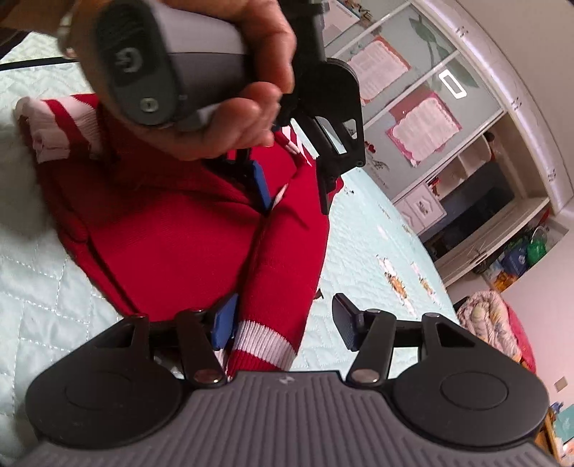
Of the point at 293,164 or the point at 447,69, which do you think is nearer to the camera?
the point at 293,164

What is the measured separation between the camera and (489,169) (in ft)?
9.489

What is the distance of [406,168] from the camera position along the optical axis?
2.211m

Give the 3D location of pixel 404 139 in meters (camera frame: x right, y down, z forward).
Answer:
(1.035, -0.849, 2.134)

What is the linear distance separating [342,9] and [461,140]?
5.451 feet

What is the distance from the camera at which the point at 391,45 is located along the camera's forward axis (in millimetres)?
1859

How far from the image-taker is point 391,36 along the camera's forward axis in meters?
1.822

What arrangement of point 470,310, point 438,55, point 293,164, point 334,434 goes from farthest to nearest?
point 438,55
point 470,310
point 293,164
point 334,434

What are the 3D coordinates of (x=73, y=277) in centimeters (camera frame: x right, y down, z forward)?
(-10.5, 2.1, 9.9)

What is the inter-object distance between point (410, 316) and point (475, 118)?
2.408m

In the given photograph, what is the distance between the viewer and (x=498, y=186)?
292.9 cm

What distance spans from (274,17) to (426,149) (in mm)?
2457

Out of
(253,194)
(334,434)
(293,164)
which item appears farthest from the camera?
(293,164)

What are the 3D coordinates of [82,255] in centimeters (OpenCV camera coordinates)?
(-10.6, 1.0, 10.7)

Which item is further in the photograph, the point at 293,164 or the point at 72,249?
the point at 293,164

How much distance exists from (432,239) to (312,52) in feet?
14.434

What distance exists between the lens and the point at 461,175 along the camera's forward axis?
7.744 feet

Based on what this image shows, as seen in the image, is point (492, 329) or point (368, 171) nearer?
point (492, 329)

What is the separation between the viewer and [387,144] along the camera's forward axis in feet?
7.191

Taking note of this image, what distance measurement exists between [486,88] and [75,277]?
289.7cm

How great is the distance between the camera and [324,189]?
0.731ft

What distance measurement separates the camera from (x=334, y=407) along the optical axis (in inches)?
1.88

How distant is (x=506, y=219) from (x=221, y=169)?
3.347m
